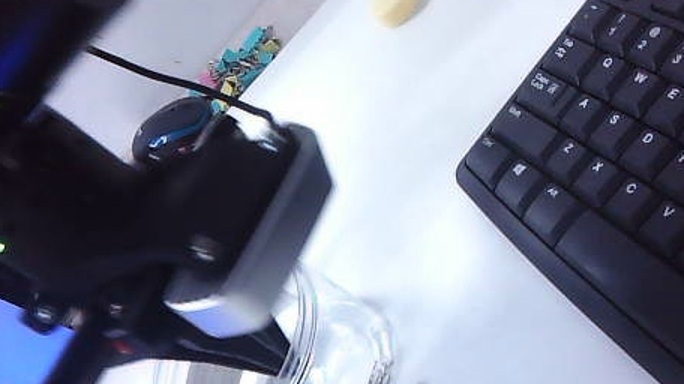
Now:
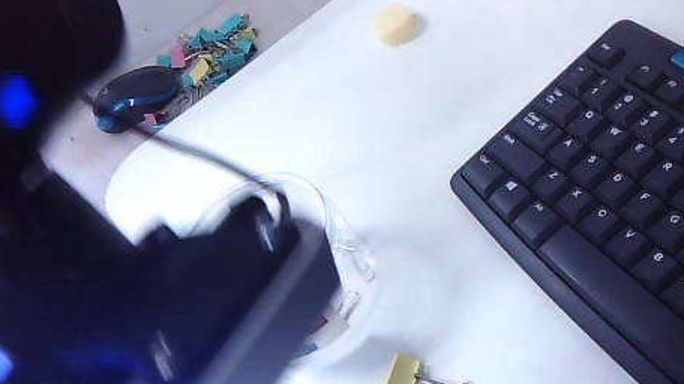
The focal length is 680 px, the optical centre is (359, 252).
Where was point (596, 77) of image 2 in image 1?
[613, 13]
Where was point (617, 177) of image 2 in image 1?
[647, 138]
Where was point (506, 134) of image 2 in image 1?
[511, 106]
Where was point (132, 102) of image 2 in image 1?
[166, 139]
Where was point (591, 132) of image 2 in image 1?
[611, 85]
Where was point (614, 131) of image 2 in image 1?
[639, 78]
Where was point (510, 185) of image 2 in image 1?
[518, 168]
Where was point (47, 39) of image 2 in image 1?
moved
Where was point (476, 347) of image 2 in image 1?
[495, 378]
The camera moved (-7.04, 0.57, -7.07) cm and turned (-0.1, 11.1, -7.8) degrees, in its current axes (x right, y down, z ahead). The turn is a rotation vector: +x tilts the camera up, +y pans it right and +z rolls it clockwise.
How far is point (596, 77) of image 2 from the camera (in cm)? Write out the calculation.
In image 1: (613, 13)
Lens distortion: small
With the camera's turn undone = (613, 13) rotated by (0.1, -11.1, 7.8) degrees = (500, 51)
Shift in x = 500 - 596 = -96 px
Pixels from centre = 500 - 359 = 141 px
Depth = (focal length × move right - pixels from centre × move ahead) / shift = (680 × (-7.04) - 141 × (-7.07)) / (-96) = (-4787.2 - (-996.87)) / (-96) = -3790.33 / (-96) = 39.5 cm
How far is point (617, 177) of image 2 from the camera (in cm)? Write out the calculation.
In image 1: (647, 138)
Lens distortion: small
With the camera's turn undone = (647, 138) rotated by (0.1, -11.1, 7.8) degrees = (514, 173)
Shift in x = 514 - 617 = -103 px
Pixels from centre = 514 - 359 = 155 px
Depth = (focal length × move right - pixels from centre × move ahead) / shift = (680 × (-7.04) - 155 × (-7.07)) / (-103) = (-4787.2 - (-1095.85)) / (-103) = -3691.35 / (-103) = 35.8 cm
